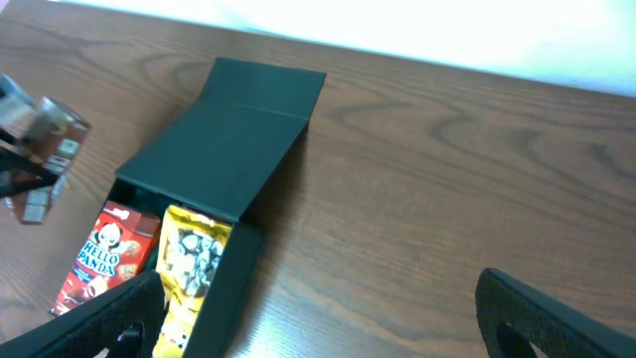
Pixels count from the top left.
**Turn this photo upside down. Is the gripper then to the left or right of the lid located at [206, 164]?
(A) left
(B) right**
A

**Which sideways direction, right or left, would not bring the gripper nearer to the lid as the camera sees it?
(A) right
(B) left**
A

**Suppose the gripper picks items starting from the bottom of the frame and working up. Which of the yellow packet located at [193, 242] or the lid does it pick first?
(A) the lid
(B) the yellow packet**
B

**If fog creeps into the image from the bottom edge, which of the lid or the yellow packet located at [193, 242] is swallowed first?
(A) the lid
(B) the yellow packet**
B

